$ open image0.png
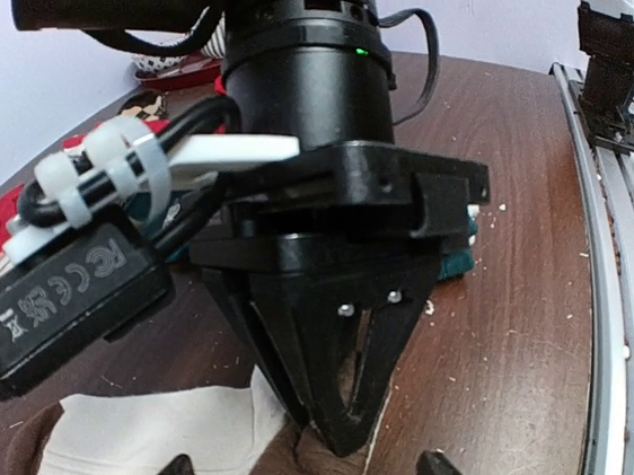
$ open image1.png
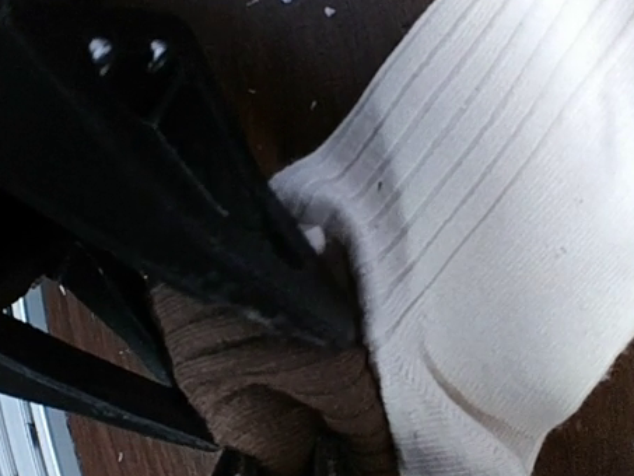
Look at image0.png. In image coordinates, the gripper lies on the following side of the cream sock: right.
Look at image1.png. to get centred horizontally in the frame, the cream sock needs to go left.
